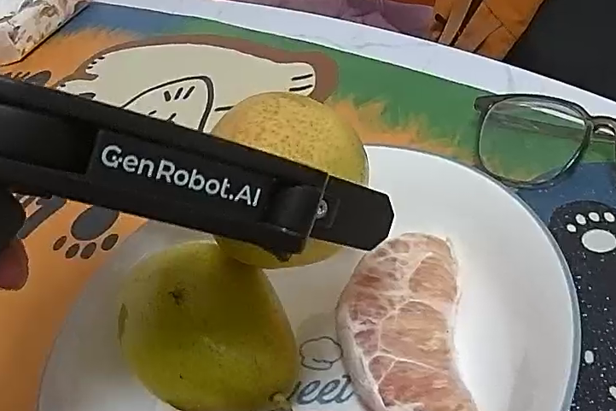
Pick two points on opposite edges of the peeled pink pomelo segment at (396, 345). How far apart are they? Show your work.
Real size ≈ 4.0 cm
Endpoints: (343, 353), (453, 337)
Size in the image = √((453 − 343)² + (353 − 337)²) = 111 px
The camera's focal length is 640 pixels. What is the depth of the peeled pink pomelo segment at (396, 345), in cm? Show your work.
Depth = focal length × real size / size in the image = 640 × 4.0 / 111 = 23.1 cm
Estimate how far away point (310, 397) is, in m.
0.239
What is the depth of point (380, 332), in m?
0.227
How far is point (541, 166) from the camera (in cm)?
30.1
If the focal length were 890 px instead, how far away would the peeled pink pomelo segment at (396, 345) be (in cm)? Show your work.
Depth = focal length × real size / size in the image = 890 × 4.0 / 111 = 32.1 cm
